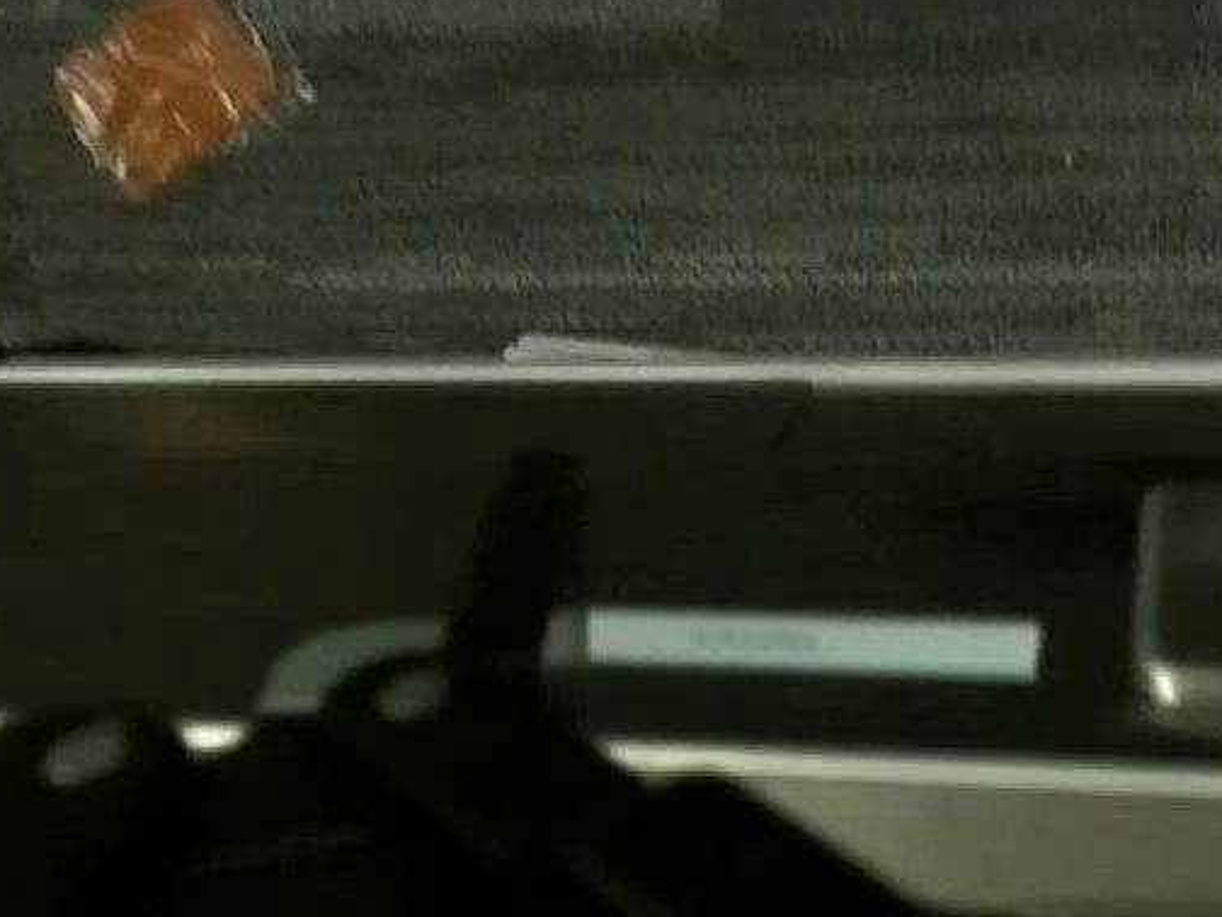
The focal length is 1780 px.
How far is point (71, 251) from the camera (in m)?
1.28
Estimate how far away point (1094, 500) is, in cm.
77.5
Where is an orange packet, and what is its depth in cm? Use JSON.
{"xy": [168, 78], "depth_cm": 122.3}
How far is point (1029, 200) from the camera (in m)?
1.14
